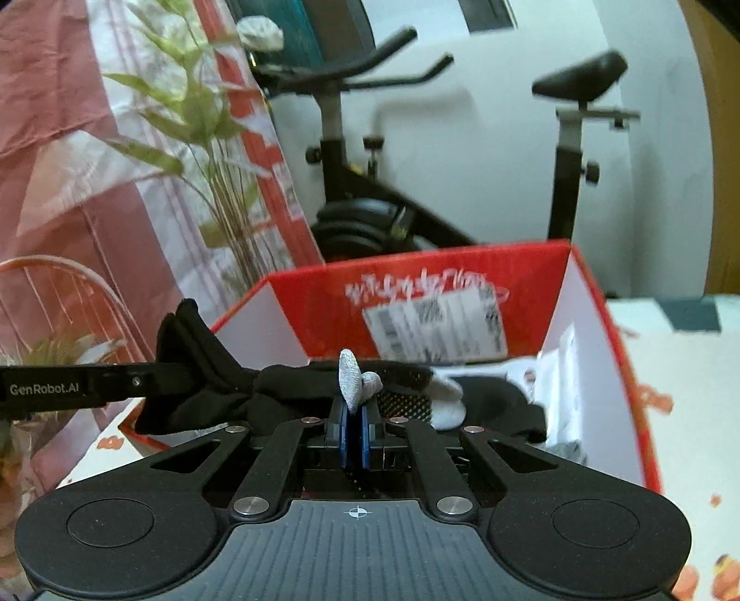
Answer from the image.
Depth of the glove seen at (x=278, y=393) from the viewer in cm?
18.6
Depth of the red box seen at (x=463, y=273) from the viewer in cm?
28.5
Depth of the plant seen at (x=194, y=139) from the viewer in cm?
55.9
